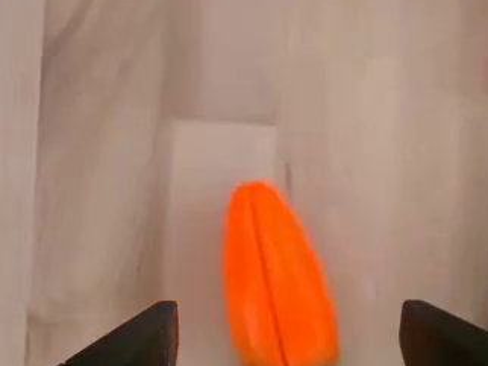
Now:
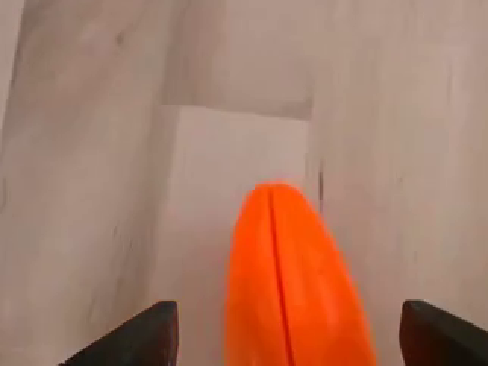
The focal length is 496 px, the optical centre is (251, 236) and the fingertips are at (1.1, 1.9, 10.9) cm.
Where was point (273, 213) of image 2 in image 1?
[254, 208]
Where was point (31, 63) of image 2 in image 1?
[54, 92]
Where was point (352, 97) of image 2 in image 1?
[308, 105]
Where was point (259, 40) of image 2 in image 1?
[234, 61]
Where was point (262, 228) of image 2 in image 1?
[247, 218]
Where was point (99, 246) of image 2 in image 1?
[122, 235]
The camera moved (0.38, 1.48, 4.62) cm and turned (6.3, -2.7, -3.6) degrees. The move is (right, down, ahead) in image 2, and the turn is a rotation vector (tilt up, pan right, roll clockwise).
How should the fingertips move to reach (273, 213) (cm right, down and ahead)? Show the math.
Match in image 1: (254, 208)
Lens distortion: small
With the camera's turn undone = (254, 208) rotated by (-6.3, 2.7, 3.6) degrees = (277, 264)
Shift in y = 264 − 213 = 51 px
Pixels from centre = 264 − 236 = 28 px
Depth = (focal length × move down − pixels from centre × move ahead) / shift = (496 × 1.48 − 28 × 4.62) / 51 = (734.08 − 129.36) / 51 = 604.72 / 51 = 11.9 cm
Right of the camera = (x − centre x) × depth / focal length = (273 − 251) × 11.9 / 496 = 0.5 cm
Down from the camera = (y − centre y) × depth / focal length = (213 − 236) × 11.9 / 496 = -0.6 cm
From the fingertips = (right, down, depth) − fingertips = (0.5, -0.6, 11.9) − (1.1, 1.9, 10.9) = (-0.6, -2.5, 1.0) cm
Between the fingers? no
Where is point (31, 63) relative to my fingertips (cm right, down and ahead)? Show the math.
Match in image 1: (54, 92)
Lens distortion: small
With the camera's turn undone = (54, 92) rotated by (-6.3, 2.7, 3.6) degrees = (93, 141)
Shift in y = 141 − 63 = 78 px
Pixels from centre = 141 − 236 = -95 px
Depth = (focal length × move down − pixels from centre × move ahead) / shift = (496 × 1.48 − (-95) × 4.62) / 78 = (734.08 − (-438.9)) / 78 = 1172.98 / 78 = 15.0 cm
Right of the camera = (x − centre x) × depth / focal length = (31 − 251) × 15.0 / 496 = -6.7 cm
Down from the camera = (y − centre y) × depth / focal length = (63 − 236) × 15.0 / 496 = -5.2 cm
From the fingertips = (right, down, depth) − fingertips = (-6.7, -5.2, 15.0) − (1.1, 1.9, 10.9) = (-7.8, -7.1, 4.1) cm
Between the fingers? no
